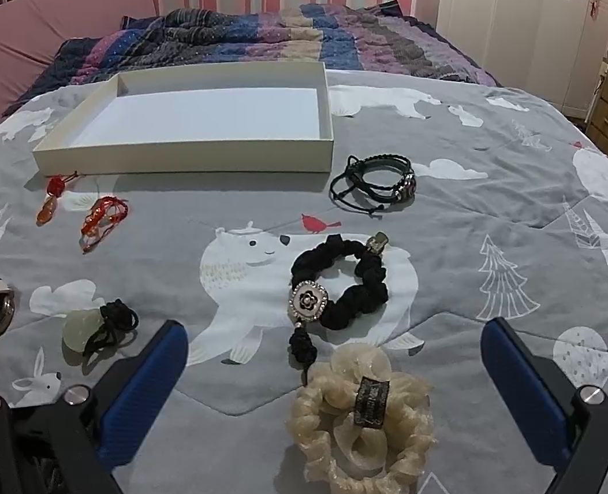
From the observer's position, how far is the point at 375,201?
293 mm

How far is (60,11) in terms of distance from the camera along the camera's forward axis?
1.319 metres

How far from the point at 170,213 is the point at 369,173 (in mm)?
182

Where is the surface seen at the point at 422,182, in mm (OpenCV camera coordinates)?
(109, -59, 313)

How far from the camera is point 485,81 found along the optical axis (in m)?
1.091

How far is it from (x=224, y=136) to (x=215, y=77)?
16.8cm

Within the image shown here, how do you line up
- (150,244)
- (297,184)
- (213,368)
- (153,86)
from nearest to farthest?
(213,368) < (150,244) < (297,184) < (153,86)

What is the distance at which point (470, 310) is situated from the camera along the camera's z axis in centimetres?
21.4

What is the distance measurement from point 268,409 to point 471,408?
0.362 ft

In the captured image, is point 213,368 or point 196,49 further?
point 196,49

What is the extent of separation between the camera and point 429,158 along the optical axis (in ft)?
1.128

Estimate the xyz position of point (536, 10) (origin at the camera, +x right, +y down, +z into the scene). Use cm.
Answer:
(159.5, -161.8, 166.4)

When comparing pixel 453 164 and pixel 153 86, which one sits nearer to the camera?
pixel 453 164

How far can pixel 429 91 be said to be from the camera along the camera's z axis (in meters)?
0.481

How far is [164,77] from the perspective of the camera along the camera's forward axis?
46.5cm

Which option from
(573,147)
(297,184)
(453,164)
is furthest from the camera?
(573,147)

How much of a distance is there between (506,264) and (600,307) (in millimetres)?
92

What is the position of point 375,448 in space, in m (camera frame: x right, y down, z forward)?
(0.032, 0.098, 0.150)

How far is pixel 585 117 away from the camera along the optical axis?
2151 mm

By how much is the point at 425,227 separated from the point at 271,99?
0.924ft

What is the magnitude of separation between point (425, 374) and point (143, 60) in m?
1.676

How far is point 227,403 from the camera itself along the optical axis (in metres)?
0.175

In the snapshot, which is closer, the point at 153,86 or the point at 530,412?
the point at 530,412
